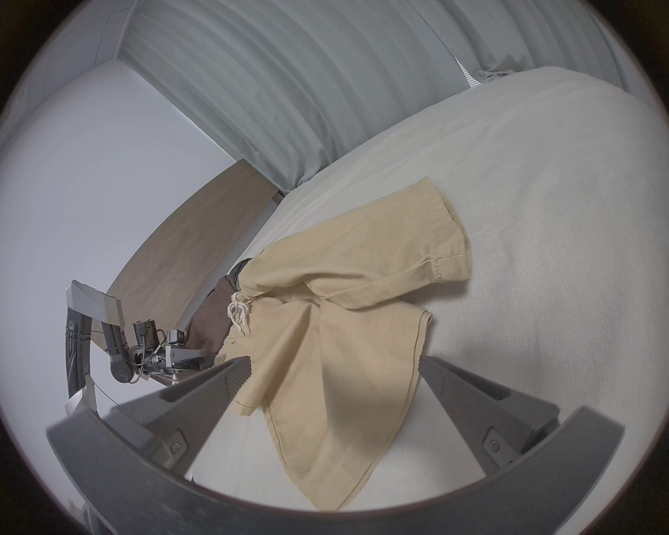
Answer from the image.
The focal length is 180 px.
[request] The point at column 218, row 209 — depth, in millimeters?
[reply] approx. 990 millimeters
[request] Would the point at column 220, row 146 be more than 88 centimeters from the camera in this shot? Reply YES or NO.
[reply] YES
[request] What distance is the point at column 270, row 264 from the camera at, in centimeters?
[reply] approx. 34.3 centimeters
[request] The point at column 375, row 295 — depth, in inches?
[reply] approx. 5.1 inches
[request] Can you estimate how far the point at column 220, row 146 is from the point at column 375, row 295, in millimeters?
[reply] approx. 1647 millimeters
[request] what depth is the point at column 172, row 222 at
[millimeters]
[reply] approx. 780 millimeters
